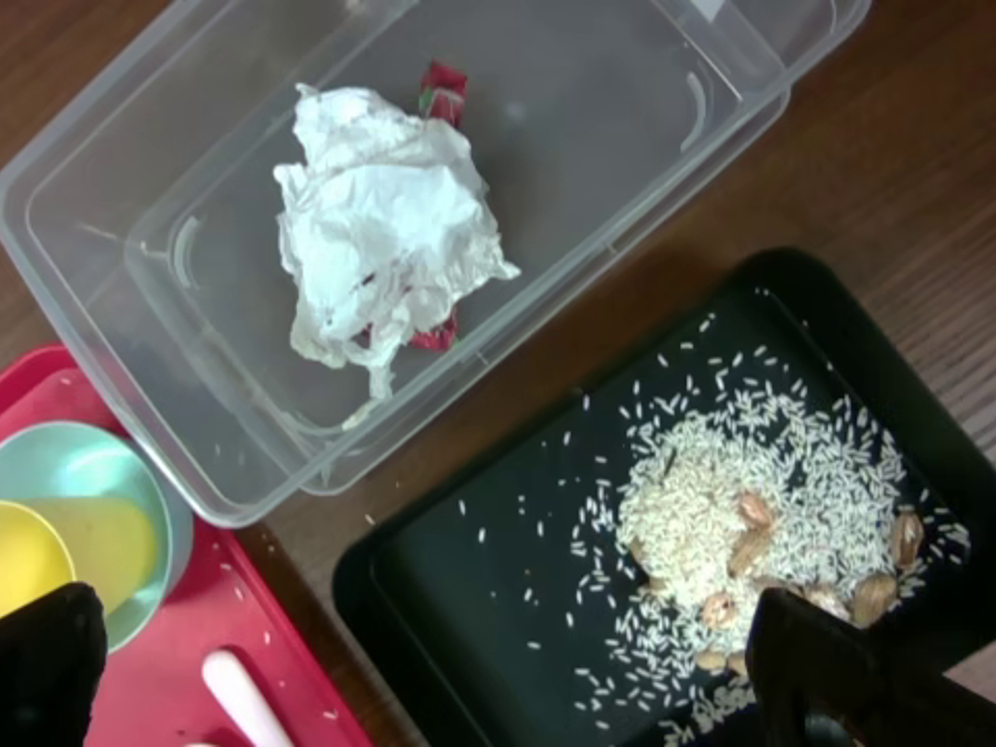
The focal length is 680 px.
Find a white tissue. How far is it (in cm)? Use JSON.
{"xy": [386, 220], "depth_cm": 31.2}
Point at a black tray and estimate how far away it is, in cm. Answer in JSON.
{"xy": [443, 621], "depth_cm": 34.9}
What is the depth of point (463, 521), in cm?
34.9
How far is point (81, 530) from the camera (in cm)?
29.5
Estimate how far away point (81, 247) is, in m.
0.319
